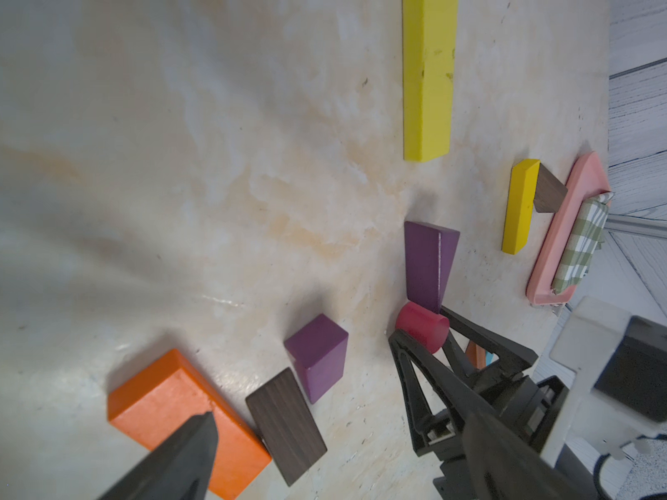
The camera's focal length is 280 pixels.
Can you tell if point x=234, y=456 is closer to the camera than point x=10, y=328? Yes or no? No
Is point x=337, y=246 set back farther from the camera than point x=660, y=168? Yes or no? No
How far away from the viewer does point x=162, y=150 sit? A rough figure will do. 10 centimeters
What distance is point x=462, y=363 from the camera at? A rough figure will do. 23 centimeters
